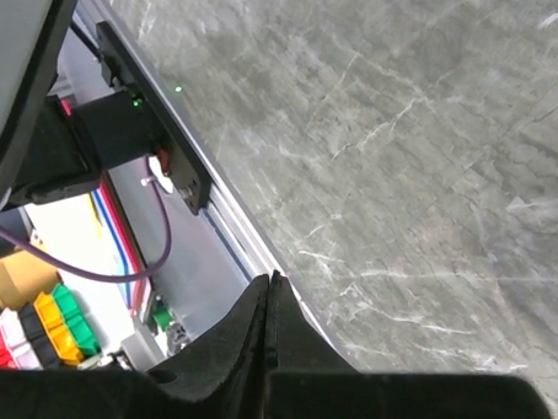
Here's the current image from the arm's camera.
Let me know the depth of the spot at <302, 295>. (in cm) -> 35.8 cm
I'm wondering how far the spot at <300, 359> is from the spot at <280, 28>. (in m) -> 0.197 m
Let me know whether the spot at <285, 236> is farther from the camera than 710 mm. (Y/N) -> N
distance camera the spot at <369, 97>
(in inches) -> 8.2 in
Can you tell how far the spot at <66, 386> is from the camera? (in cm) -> 3.4 cm
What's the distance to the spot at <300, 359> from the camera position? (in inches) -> 3.2 in
